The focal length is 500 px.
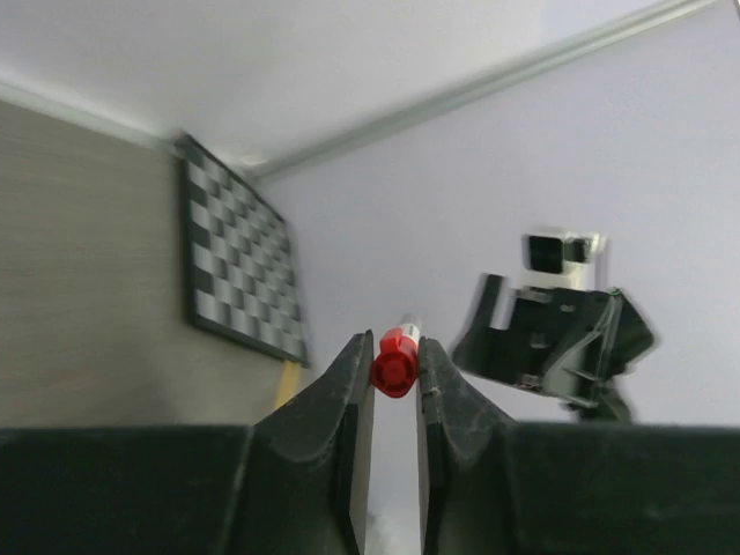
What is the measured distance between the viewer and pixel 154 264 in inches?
24.56

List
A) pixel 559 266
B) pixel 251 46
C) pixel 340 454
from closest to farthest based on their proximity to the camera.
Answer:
pixel 340 454 < pixel 559 266 < pixel 251 46

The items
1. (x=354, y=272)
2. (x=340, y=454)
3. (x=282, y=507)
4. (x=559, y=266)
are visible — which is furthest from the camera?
(x=354, y=272)

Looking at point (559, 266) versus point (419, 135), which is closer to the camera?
point (559, 266)

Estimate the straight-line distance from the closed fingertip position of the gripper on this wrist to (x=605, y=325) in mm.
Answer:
323

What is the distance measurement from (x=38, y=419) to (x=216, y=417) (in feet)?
0.786

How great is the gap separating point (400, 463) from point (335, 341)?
0.272 m

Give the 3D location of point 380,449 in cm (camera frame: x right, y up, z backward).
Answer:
(2.3, -34.0, -98.7)

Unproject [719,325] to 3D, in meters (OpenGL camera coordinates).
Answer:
(0.603, -0.083, -0.819)

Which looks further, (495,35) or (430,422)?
(495,35)

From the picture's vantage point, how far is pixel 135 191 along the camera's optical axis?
2.089 ft

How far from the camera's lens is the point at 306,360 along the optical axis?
0.894 meters

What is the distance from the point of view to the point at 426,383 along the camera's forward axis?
0.329 ft

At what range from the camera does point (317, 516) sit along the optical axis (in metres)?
0.057

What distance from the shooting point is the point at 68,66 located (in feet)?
1.761

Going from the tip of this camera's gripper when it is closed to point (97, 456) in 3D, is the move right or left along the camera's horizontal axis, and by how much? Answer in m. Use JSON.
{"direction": "left", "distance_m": 0.025}

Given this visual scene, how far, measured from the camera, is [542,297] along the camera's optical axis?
447 millimetres

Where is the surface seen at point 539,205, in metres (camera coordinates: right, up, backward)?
(0.308, 0.131, -0.889)

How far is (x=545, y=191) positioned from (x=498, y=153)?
0.358 ft

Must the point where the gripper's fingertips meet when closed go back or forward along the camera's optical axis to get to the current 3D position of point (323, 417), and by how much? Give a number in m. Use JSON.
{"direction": "back", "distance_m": 0.067}

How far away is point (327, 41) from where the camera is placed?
64.7cm

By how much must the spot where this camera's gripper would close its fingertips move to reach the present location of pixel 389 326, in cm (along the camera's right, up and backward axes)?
(3.2, -7.7, -82.6)

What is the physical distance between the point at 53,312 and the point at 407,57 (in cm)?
58.4

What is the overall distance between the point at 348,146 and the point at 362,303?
0.305m

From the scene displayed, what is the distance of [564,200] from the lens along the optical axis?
878 mm

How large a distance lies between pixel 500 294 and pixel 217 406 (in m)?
0.399
